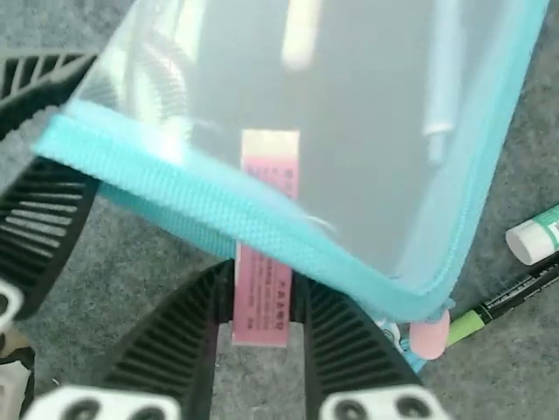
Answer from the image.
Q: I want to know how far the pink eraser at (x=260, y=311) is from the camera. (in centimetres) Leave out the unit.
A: 12
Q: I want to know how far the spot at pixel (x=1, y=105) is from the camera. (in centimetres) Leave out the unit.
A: 12
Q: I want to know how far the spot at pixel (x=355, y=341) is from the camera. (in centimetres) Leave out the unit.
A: 10
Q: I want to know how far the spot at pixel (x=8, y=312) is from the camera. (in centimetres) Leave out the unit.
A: 10
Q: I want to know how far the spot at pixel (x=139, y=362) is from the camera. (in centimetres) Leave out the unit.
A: 8
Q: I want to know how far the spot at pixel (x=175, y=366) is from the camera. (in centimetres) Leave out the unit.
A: 9
